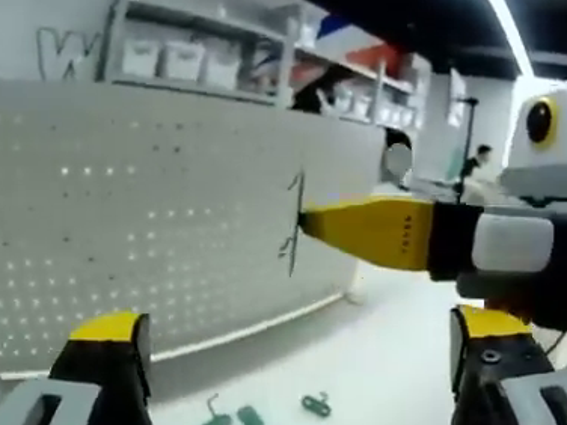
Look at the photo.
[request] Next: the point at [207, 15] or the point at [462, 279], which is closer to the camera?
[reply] The point at [462, 279].
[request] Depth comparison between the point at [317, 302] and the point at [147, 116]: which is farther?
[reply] The point at [317, 302].
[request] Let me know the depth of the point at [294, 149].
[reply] Approx. 464 mm.
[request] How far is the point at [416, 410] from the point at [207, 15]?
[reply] Approx. 2551 mm.
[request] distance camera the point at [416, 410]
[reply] Approx. 373 mm.
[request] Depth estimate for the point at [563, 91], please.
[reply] Approx. 107 mm.
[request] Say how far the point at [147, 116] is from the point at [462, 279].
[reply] Approx. 321 mm.
